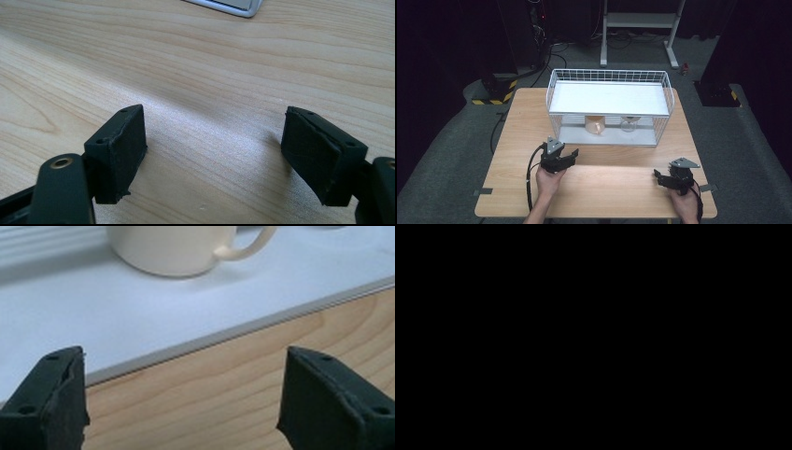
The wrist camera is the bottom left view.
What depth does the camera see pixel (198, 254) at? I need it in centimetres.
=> The camera is separated from pixel (198, 254) by 23.1 cm.
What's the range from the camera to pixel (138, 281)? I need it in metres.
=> Pixel (138, 281) appears at a camera distance of 0.237 m.
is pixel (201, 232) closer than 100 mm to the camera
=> Nope.
